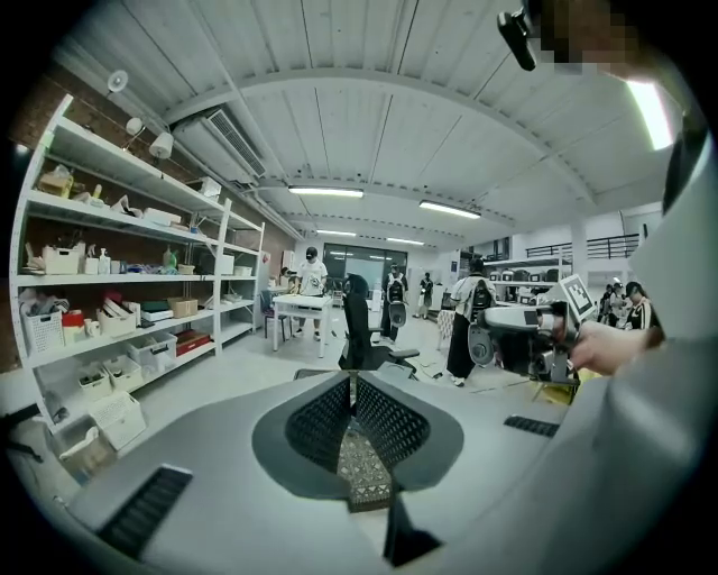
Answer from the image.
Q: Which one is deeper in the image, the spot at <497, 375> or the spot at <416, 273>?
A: spot at <416, 273>
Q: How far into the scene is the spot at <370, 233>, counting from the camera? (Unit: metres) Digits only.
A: 4.72
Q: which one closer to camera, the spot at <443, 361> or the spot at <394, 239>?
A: spot at <443, 361>
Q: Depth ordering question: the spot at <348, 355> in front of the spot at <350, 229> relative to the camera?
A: Yes
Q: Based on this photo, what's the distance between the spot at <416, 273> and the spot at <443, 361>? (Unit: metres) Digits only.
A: 3.29
